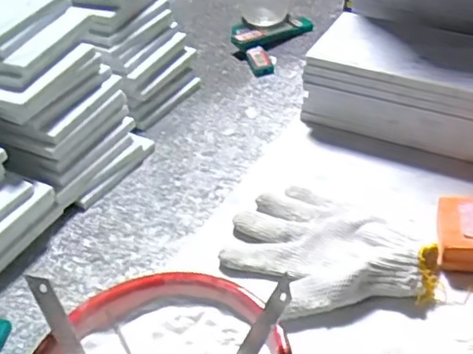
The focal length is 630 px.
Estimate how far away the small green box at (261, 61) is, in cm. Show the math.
Opposite edges: (254, 47), (266, 75)
Actual size ≈ 3.9 cm
Size in pixels = √((266 - 254)² + (75 - 47)²) = 30 px
Distance from the camera = focal length × actual size / size in pixels = 630 × 3.9 / 30 = 81.9 cm
